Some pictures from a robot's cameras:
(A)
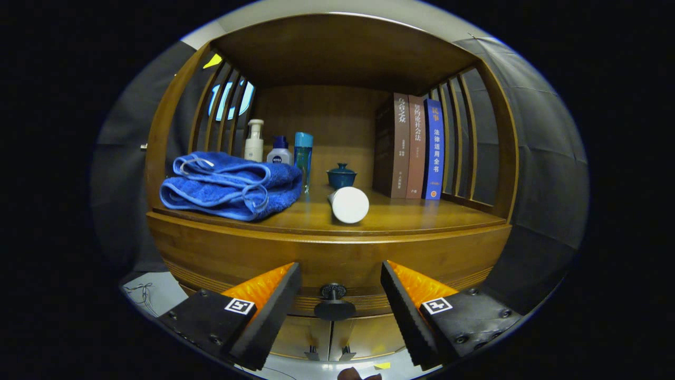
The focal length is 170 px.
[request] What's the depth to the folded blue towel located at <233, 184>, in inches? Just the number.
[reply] 6.1
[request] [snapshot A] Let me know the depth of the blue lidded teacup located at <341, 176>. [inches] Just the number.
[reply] 14.8
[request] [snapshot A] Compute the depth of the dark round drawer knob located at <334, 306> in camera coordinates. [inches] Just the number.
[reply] 4.0
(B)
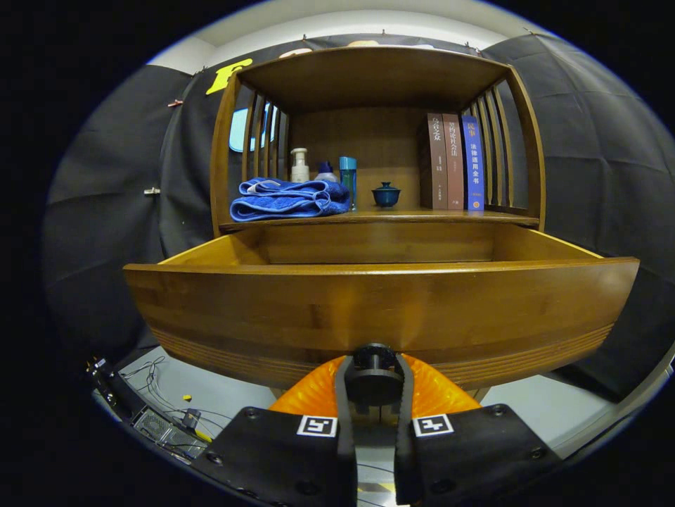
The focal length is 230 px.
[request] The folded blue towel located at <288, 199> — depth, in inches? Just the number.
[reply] 13.2
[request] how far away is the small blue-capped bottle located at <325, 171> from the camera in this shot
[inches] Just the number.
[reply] 21.1
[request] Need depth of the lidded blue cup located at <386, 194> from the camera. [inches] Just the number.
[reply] 20.3
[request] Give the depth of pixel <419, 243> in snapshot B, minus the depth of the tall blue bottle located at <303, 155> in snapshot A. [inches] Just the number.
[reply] 2.8
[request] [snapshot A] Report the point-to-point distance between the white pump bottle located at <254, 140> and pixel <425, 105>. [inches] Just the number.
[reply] 15.8
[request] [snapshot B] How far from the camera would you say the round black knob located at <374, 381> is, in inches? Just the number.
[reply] 3.9
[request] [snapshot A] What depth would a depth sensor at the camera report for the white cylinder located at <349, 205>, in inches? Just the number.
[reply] 6.7
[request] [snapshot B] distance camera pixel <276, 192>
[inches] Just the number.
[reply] 13.4
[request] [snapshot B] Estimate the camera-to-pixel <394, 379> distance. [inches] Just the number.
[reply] 3.8
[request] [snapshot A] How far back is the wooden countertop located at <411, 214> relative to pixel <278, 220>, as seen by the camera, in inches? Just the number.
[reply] 2.0
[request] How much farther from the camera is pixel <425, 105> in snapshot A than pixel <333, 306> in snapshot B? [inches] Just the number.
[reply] 6.8
